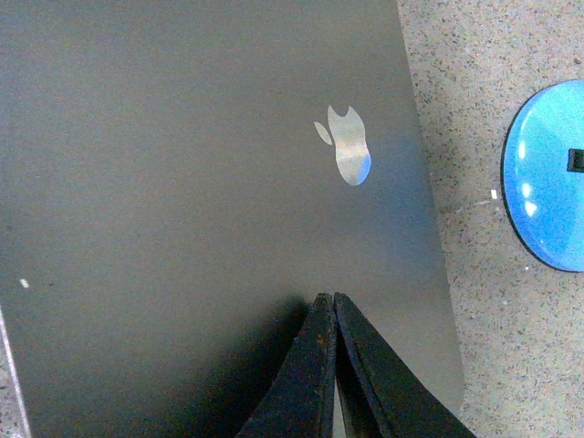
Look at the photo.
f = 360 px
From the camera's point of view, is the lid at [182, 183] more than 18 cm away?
nope

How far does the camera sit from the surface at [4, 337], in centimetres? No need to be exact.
approx. 6 cm

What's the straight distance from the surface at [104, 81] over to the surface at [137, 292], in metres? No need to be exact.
approx. 0.04 m

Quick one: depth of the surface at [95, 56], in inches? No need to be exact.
approx. 3 in

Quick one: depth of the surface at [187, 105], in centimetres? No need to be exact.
approx. 8 cm

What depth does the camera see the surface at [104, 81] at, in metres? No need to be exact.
approx. 0.07 m

